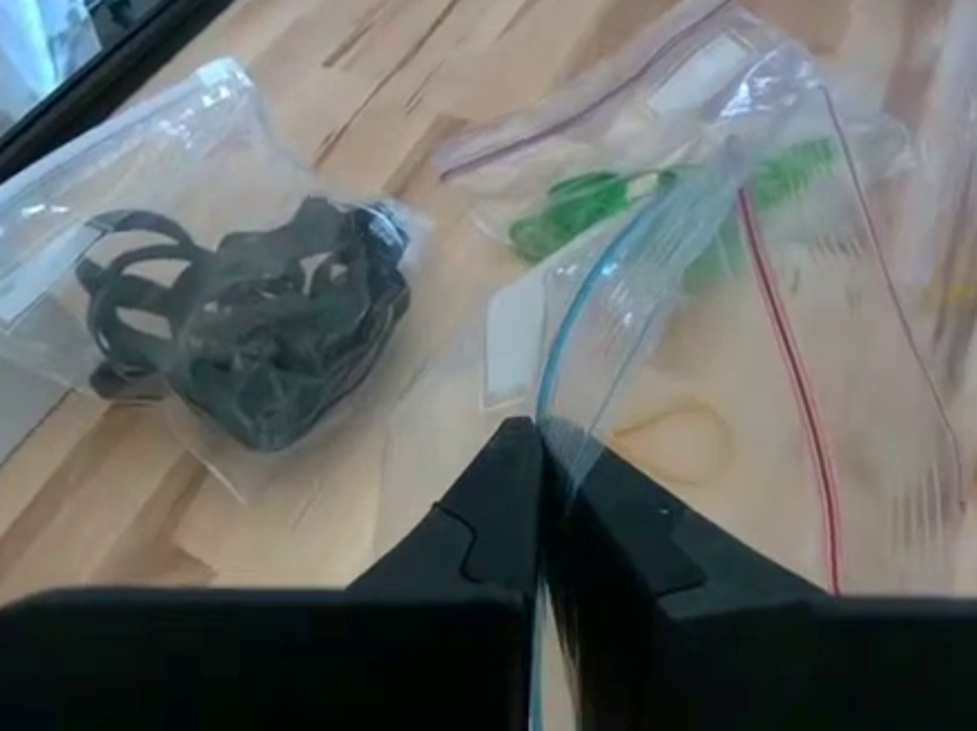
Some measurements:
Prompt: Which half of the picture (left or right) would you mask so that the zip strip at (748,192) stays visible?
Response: Left

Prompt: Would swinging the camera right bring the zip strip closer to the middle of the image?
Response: Yes

